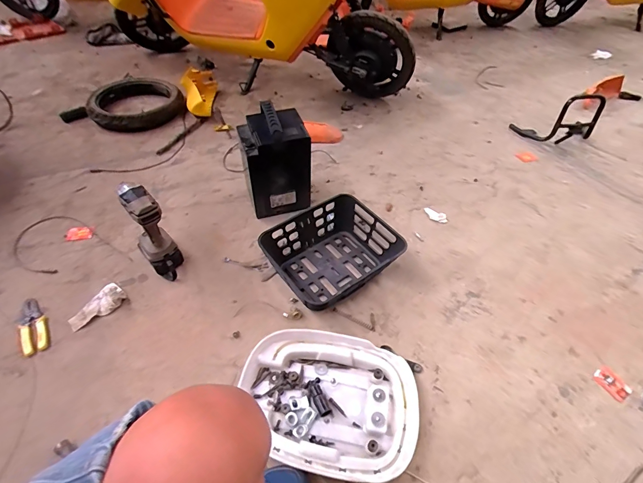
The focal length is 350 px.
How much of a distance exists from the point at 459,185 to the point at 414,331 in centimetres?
68.6

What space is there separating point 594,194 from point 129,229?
1615 millimetres

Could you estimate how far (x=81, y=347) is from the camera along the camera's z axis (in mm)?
802

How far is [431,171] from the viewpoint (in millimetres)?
1401

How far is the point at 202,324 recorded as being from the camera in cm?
86.6

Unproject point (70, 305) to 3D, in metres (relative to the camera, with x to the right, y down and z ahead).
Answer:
(-0.600, 0.152, 0.845)

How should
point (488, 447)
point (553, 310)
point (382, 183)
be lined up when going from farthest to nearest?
point (382, 183)
point (553, 310)
point (488, 447)

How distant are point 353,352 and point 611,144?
1671mm

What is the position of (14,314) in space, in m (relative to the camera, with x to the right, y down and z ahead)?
(-0.705, 0.168, 0.810)

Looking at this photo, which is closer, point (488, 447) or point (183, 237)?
point (488, 447)

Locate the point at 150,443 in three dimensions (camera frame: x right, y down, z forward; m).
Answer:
(-0.119, 0.140, 0.246)

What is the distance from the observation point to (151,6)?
182.0cm

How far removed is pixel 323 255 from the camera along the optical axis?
1040 millimetres

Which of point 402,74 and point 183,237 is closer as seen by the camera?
point 183,237

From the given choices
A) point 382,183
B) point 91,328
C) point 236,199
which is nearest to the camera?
point 91,328

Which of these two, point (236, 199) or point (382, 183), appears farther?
point (382, 183)

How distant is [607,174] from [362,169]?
1.006 meters

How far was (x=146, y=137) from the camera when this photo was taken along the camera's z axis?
4.383 ft

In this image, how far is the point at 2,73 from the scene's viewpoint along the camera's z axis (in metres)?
1.211

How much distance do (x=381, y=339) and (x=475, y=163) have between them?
3.099 feet

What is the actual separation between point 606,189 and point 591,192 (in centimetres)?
8.3

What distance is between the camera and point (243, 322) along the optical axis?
0.881 metres

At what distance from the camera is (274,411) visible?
72.4 cm
